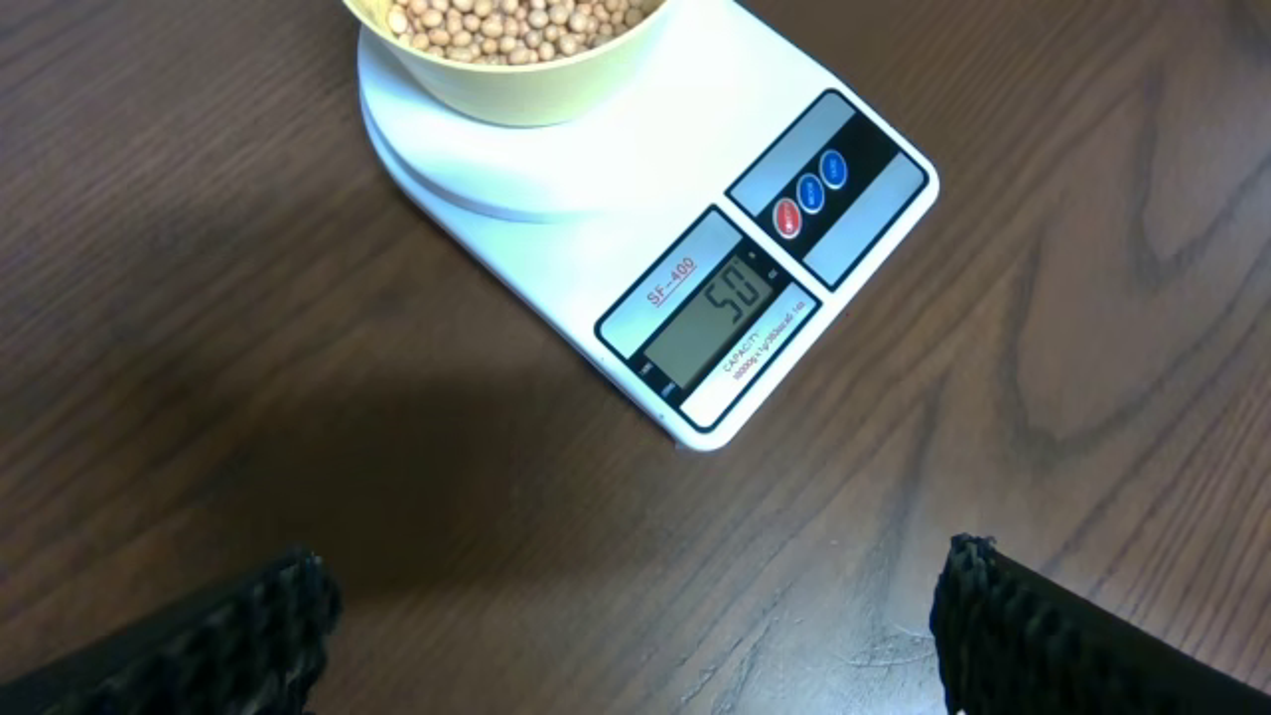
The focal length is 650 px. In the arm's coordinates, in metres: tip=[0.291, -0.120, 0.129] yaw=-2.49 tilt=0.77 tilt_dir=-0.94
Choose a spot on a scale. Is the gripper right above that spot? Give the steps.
Scale: at (686, 219)
Where the gripper would land: (628, 575)
Offset right in the image ≈ 0.020 m
Offset up in the image ≈ 0.125 m
Image right, in the arm's axes = (cos(yaw), sin(yaw)) = (cos(-2.49), sin(-2.49)) = (-0.795, -0.606)
Image up, in the arm's axes = (-sin(yaw), cos(yaw)) = (0.606, -0.795)
Move = offset right × image right + offset up × image up = 0.020 × (-0.795, -0.606) + 0.125 × (0.606, -0.795) = (0.060, -0.111) m
New position = tip + move = (0.291, -0.120) + (0.060, -0.111) = (0.351, -0.231) m
Length of the move = √(0.060² + (-0.111)²) = 0.126 m
Lined up (within 0.02 m)? 0.126 ≥ 0.02, so no
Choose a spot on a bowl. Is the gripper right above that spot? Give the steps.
Bowl: at (531, 96)
Where the gripper would land: (628, 575)
Offset right in the image ≈ -0.034 m
Offset up in the image ≈ 0.149 m
Image right, in the arm's axes = (cos(yaw), sin(yaw)) = (cos(-2.49), sin(-2.49)) = (-0.795, -0.606)
Image up, in the arm's axes = (-sin(yaw), cos(yaw)) = (0.606, -0.795)
Move = offset right × image right + offset up × image up = -0.034 × (-0.795, -0.606) + 0.149 × (0.606, -0.795) = (0.117, -0.098) m
New position = tip + move = (0.291, -0.120) + (0.117, -0.098) = (0.408, -0.218) m
Length of the move = √(0.117² + (-0.098)²) = 0.153 m
Lined up (within 0.02 m)? 0.153 ≥ 0.02, so no
